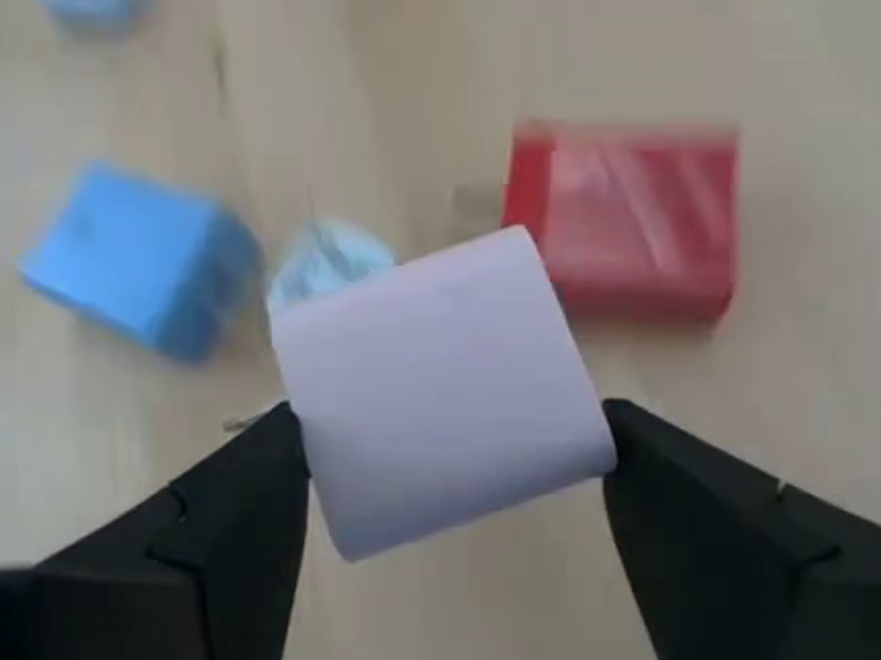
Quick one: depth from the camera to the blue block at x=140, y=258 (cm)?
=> around 18.9 cm
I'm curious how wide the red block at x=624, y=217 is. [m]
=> around 0.055 m
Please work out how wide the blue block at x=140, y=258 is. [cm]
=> around 5.9 cm
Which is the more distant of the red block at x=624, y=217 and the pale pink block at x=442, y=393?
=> the red block
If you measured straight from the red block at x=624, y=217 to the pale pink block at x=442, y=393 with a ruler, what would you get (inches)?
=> around 3.4 in
